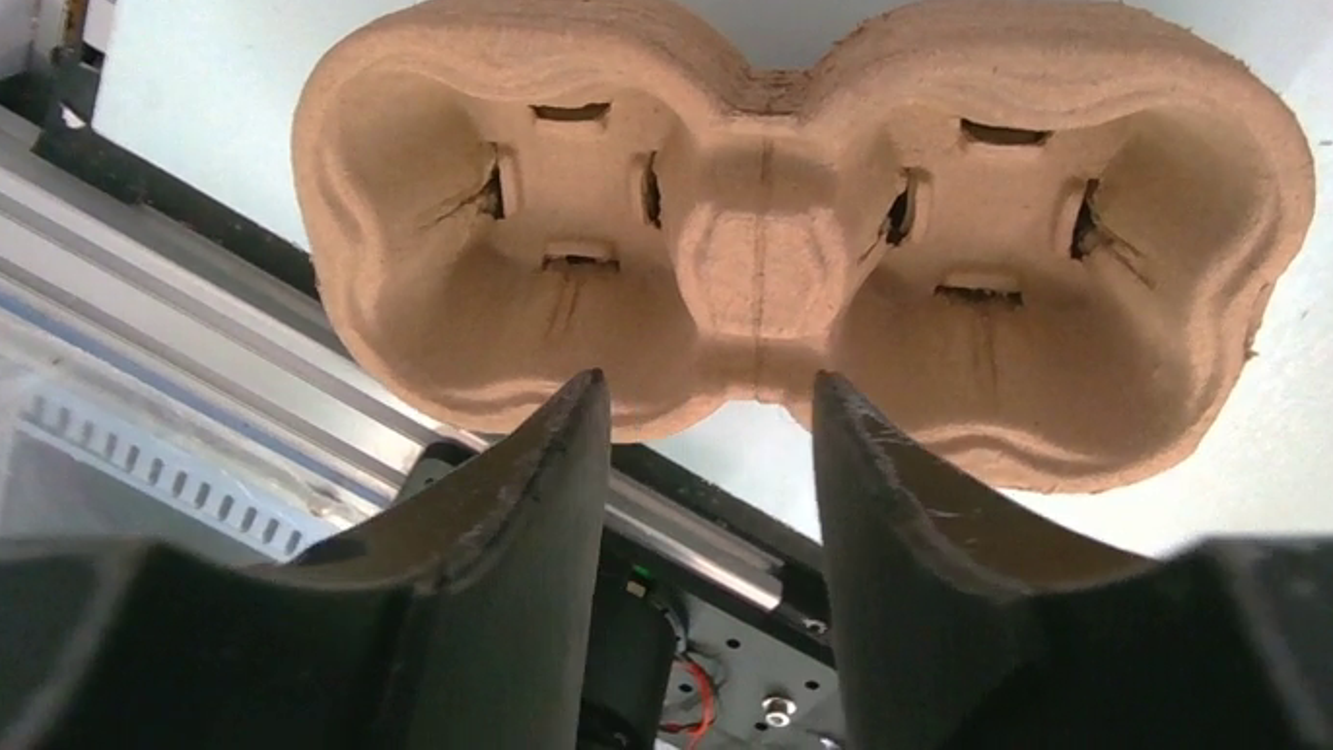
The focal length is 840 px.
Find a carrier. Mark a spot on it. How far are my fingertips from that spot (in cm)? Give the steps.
Where the fingertips would meet: pixel (708, 386), depth ~ 14.9 cm
Carrier: pixel (803, 247), depth ~ 17.2 cm
Ahead = object depth - fingertip depth = 17.2 - 14.9 = 2.3 cm
Right of the fingertips ~ 1.9 cm
Down from the fingertips ~ -2.6 cm
Distance = sqrt(ahead**2 + right**2 + down**2) = sqrt(2.3**2 + 1.9**2 + (-2.6)**2) = 4.0 cm
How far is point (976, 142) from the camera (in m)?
0.204
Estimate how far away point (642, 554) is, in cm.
33.8
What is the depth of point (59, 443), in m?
0.361
